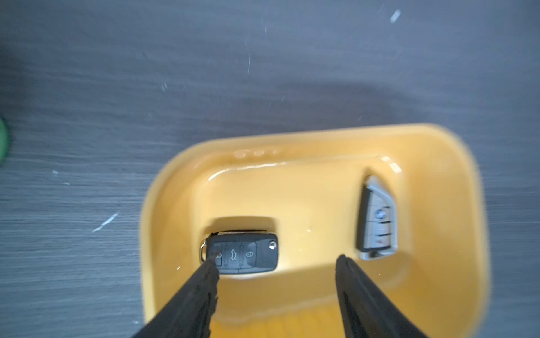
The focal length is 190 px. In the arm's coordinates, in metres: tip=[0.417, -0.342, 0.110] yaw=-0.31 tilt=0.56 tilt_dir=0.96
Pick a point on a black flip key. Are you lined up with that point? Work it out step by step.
Black flip key: pixel (242, 251)
Where the gripper would land: (259, 229)
Offset right in the picture ≈ -0.014 m
Offset up in the picture ≈ -0.016 m
Picture right, in the arm's axes = (cos(yaw), sin(yaw)) = (cos(-0.31), sin(-0.31)) = (0.952, -0.305)
Picture up, in the arm's axes = (-sin(yaw), cos(yaw)) = (0.305, 0.952)
Move = offset right × picture right + offset up × picture up = -0.014 × (0.952, -0.305) + (-0.016) × (0.305, 0.952) = (-0.018, -0.011) m
Goal = tip + move = (0.417, -0.342) + (-0.018, -0.011) = (0.399, -0.353) m
Length of the move = √((-0.018)² + (-0.011)²) = 0.021 m
Lined up (within 0.02 m)? 0.021 ≥ 0.02, so no
